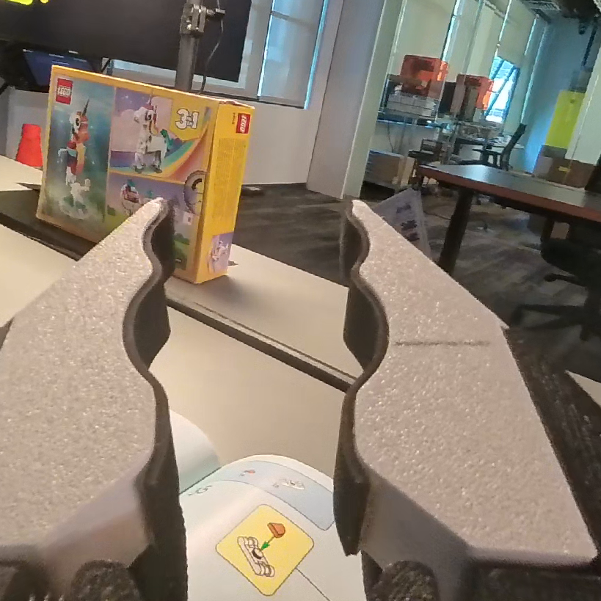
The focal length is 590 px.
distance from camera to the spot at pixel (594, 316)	280.4 cm
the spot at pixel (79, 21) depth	170.0 cm
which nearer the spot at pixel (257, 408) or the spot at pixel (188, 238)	the spot at pixel (257, 408)
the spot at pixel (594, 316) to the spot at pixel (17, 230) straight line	278.5 cm
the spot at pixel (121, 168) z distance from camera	47.3 cm
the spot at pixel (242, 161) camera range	46.5 cm
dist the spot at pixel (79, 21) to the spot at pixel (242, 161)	157.6 cm
